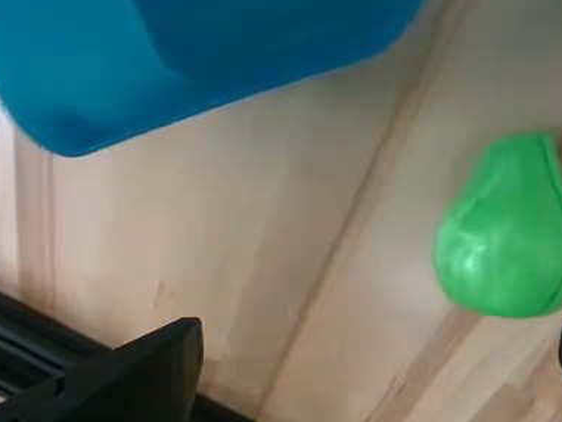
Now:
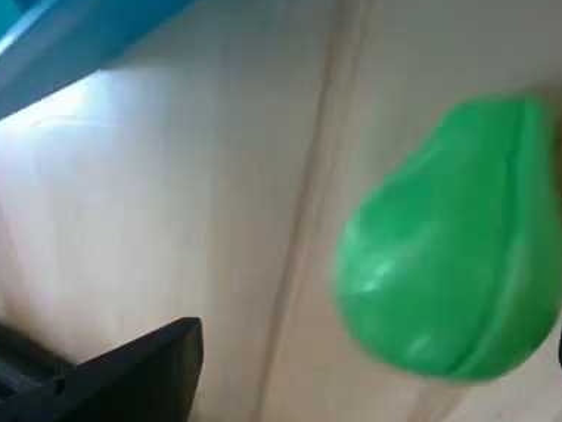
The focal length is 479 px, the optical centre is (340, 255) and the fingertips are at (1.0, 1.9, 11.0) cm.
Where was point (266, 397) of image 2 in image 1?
[287, 363]
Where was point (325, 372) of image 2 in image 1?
[345, 338]
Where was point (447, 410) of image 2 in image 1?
[445, 360]
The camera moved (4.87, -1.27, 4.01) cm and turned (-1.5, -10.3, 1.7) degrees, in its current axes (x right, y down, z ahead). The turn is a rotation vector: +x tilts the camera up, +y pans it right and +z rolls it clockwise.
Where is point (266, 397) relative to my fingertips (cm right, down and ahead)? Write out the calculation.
In image 1: (287, 363)
Lens distortion: small
Without the rotation = (287, 363) rotated by (1.5, 10.3, -1.7) degrees = (376, 350)
Disparity in x = 376 - 266 = 110 px
Pixels from centre = 376 - 340 = 36 px
Depth = (focal length * move right - pixels from centre * move ahead) / disparity = (479 * 4.87 - 36 * 4.01) / 110 = (2332.73 - 144.36) / 110 = 2188.37 / 110 = 19.9 cm
Right of the camera = (x - centre x) * depth / focal length = (266 - 340) * 19.9 / 479 = -3.1 cm
Down from the camera = (y - centre y) * depth / focal length = (397 - 255) * 19.9 / 479 = 5.9 cm
From the fingertips = (right, down, depth) - fingertips = (-3.1, 5.9, 19.9) - (1.0, 1.9, 11.0) = (-4.1, 4.0, 8.9) cm
Between the fingers? no
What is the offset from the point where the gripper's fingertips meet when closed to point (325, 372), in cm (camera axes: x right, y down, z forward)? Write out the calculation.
In image 1: (345, 338)
Lens distortion: small
Without the rotation = (345, 338) rotated by (1.5, 10.3, -1.7) degrees = (434, 325)
Disparity in x = 434 - 325 = 109 px
Pixels from centre = 434 - 340 = 94 px
Depth = (focal length * move right - pixels from centre * move ahead) / disparity = (479 * 4.87 - 94 * 4.01) / 109 = (2332.73 - 376.94) / 109 = 1955.79 / 109 = 17.9 cm
Right of the camera = (x - centre x) * depth / focal length = (325 - 340) * 17.9 / 479 = -0.6 cm
Down from the camera = (y - centre y) * depth / focal length = (372 - 255) * 17.9 / 479 = 4.4 cm
From the fingertips = (right, down, depth) - fingertips = (-0.6, 4.4, 17.9) - (1.0, 1.9, 11.0) = (-1.6, 2.5, 6.9) cm
Between the fingers? no
